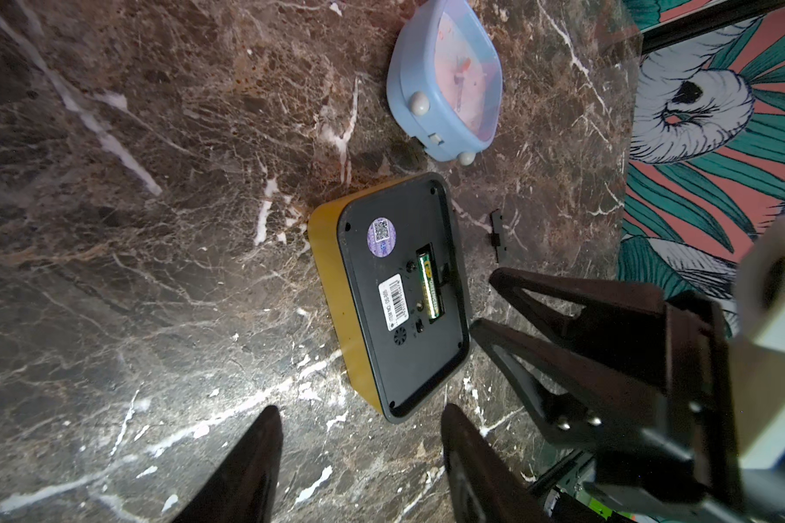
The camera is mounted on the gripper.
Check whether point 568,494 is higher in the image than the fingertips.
No.
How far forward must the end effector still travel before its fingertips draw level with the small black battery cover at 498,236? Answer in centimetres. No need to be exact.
Along the tool axis, the small black battery cover at 498,236 sits beyond the tool tip by 23 centimetres.
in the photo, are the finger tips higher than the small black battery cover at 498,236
No.
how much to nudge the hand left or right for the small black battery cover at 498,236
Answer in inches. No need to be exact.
Measured sideways from the fingers, the position of the small black battery cover at 498,236 is 6 inches to the right.
